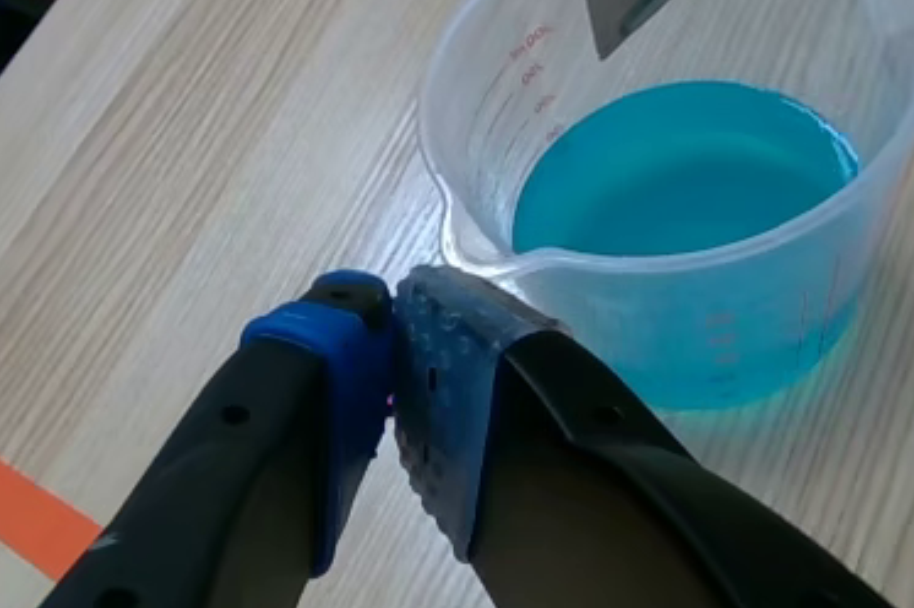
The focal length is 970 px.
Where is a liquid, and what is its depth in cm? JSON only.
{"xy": [682, 165], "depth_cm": 24.1}
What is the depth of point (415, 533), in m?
0.246
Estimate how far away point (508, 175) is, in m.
0.235
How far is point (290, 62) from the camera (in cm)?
35.2
